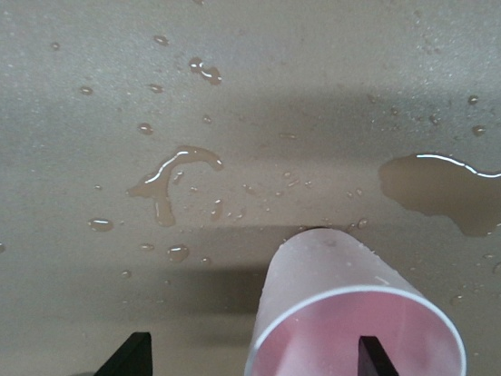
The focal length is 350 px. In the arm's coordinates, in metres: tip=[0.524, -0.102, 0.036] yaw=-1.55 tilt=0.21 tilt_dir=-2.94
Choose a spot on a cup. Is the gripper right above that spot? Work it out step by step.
Cup: pixel (330, 294)
Where the gripper would land: (255, 354)
Error right in the picture ≈ 0.027 m
Error up in the picture ≈ 0.051 m
Picture right, in the arm's axes = (cos(yaw), sin(yaw)) = (cos(-1.55), sin(-1.55)) = (0.021, -1.000)
Picture up, in the arm's axes = (-sin(yaw), cos(yaw)) = (1.000, 0.021)
Move = error right * picture right + error up * picture up = 0.027 * (0.021, -1.000) + 0.051 * (1.000, 0.021) = (0.052, -0.026) m
Target = tip + move = (0.524, -0.102) + (0.052, -0.026) = (0.576, -0.128) m
Distance to move = sqrt(0.052^2 + (-0.026)^2) = 0.058 m
Lined up (within 0.02 m)? 0.058 >= 0.02, so no
